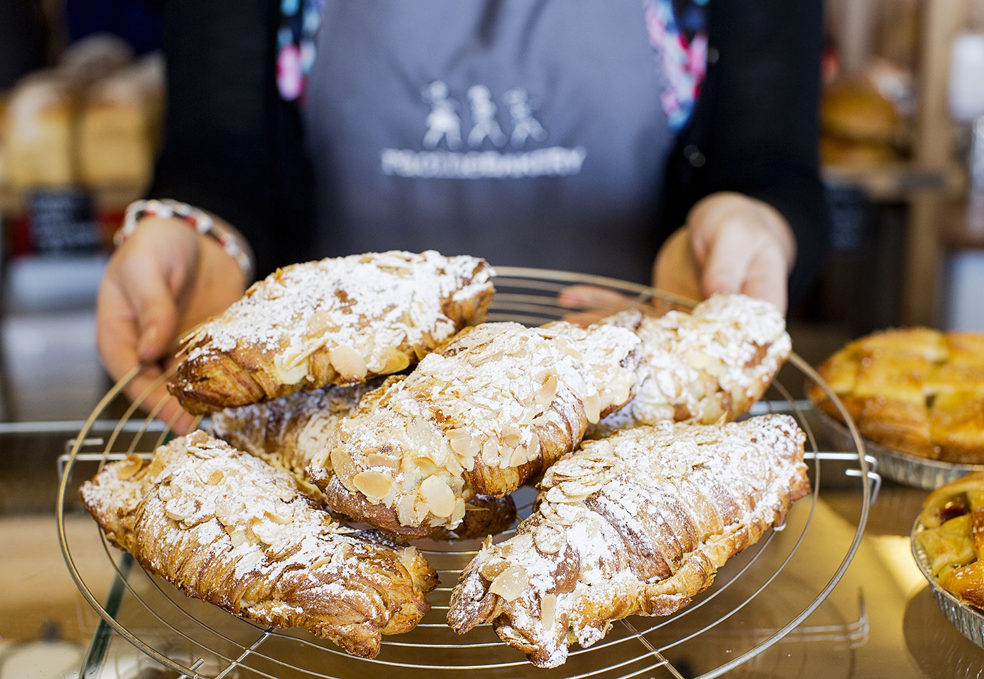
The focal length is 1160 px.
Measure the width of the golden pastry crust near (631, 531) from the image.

7.0 centimetres

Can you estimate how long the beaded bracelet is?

7.2 centimetres

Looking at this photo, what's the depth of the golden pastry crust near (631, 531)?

43.1 centimetres

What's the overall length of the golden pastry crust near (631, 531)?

14.9 centimetres

